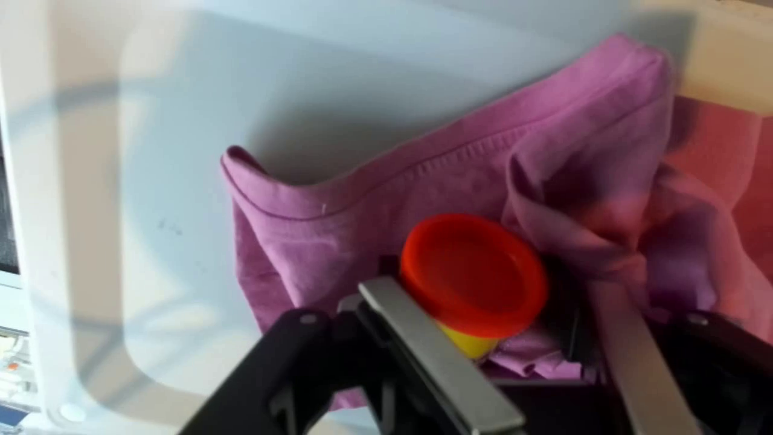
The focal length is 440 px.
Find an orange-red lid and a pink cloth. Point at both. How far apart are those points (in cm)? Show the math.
Orange-red lid: at (473, 278), depth: about 13.0 cm
Pink cloth: at (546, 164), depth: about 14.0 cm
Offset in the image plane: about 4.3 cm
Depth offset = 14.0 - 13.0 = 1.0 cm
Total distance = sqrt(offset in the image plane^2 + depth offset^2) = sqrt(4.3^2 + 1.0^2) = 4.4 cm
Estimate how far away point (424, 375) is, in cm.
8.8
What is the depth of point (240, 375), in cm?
8.9
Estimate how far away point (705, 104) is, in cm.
15.9
